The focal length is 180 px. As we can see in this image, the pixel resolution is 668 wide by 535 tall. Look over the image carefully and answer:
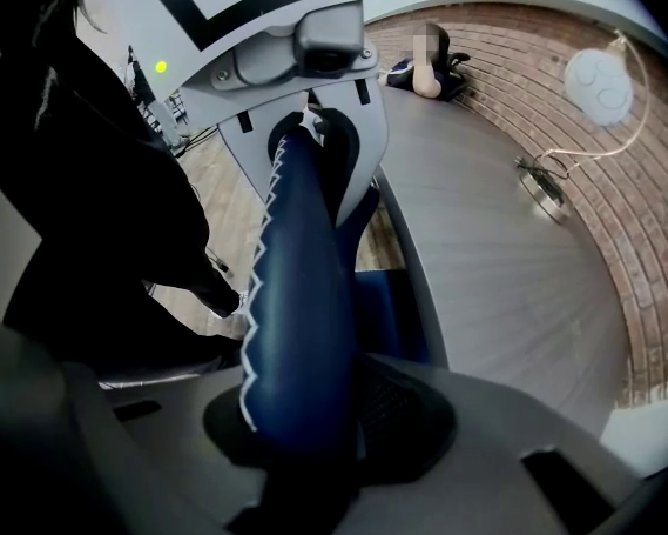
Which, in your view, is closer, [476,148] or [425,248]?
[425,248]

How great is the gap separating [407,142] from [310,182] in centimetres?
25.0

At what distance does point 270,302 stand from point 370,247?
39.96 inches

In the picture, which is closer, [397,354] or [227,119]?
[227,119]

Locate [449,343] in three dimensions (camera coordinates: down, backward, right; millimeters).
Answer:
(53, -106, 80)

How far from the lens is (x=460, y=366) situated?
0.098m

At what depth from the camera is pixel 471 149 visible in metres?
0.278

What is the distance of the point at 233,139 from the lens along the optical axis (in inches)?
3.13

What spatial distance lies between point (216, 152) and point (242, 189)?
857 millimetres

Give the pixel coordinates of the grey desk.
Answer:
(507, 283)

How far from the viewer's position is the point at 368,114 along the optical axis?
0.084 meters

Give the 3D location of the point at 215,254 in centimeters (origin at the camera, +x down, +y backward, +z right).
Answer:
(-7.7, -94.0, -71.1)

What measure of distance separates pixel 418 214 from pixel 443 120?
0.470 m

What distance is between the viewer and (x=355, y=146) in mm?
99

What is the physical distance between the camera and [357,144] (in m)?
0.098

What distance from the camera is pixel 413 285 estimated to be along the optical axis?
0.145 m

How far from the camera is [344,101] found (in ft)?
0.249
